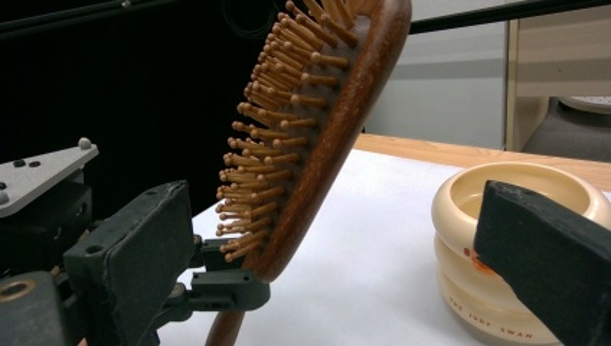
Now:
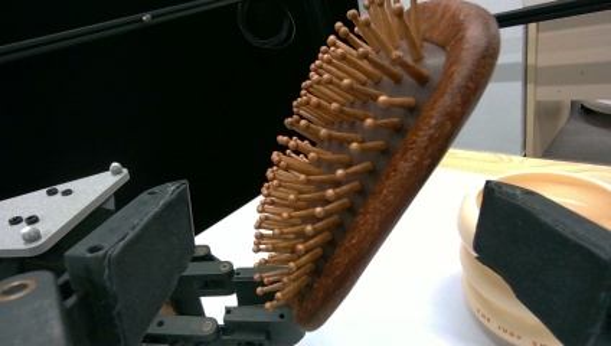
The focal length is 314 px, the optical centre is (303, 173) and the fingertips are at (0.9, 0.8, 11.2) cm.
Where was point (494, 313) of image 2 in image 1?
[466, 302]
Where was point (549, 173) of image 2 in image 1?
[522, 165]
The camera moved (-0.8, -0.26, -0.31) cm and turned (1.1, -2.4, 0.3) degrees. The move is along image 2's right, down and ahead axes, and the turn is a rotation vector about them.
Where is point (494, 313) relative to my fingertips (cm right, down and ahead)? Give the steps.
Match in image 1: (466, 302)
Lens distortion: small
With the camera's turn undone = (466, 302) rotated by (-1.1, 2.4, -0.3) degrees = (485, 311)
Parallax in x = 485 − 494 = -9 px, too small to triangulate
Depth ≈ 21.9 cm
Right of the camera ≈ 13.5 cm
Down from the camera ≈ 9.9 cm
Offset = (right, down, depth) − fingertips = (13.5, 9.9, 21.9) − (0.9, 0.8, 11.2) = (12.6, 9.1, 10.7) cm
Between the fingers? no
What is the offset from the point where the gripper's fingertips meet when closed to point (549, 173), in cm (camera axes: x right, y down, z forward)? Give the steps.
Match in image 1: (522, 165)
Lens distortion: small
With the camera's turn undone = (522, 165) rotated by (-1.1, 2.4, -0.3) degrees = (542, 170)
Parallax in x = 542 − 549 = -7 px, too small to triangulate
Depth ≈ 22.6 cm
Right of the camera ≈ 17.9 cm
Down from the camera ≈ 0.0 cm
Offset = (right, down, depth) − fingertips = (17.9, 0.0, 22.6) − (0.9, 0.8, 11.2) = (17.0, -0.8, 11.4) cm
Between the fingers? no
